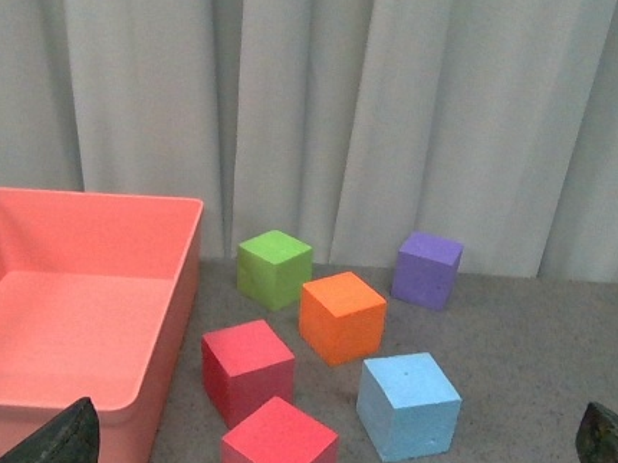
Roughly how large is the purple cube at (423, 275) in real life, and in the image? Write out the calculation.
Actual size ≈ 7.9 cm
Edges: (417, 303), (434, 236)
Size in the image = √((434 − 417)² + (303 − 236)²) = 69 px
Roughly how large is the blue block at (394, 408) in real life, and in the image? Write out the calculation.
Actual size ≈ 8.7 cm
Edges: (358, 412), (460, 401)
Size in the image = √((460 − 358)² + (412 − 401)²) = 103 px
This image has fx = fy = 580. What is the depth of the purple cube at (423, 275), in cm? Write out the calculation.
Distance = focal length × actual size / size in the image = 580 × 7.9 / 69 = 66.4 cm
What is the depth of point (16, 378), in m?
0.523
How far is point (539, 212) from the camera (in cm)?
67.3
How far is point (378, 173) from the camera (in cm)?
65.2
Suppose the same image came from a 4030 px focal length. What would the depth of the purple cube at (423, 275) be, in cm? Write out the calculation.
Distance = focal length × actual size / size in the image = 4030 × 7.9 / 69 = 461.4 cm
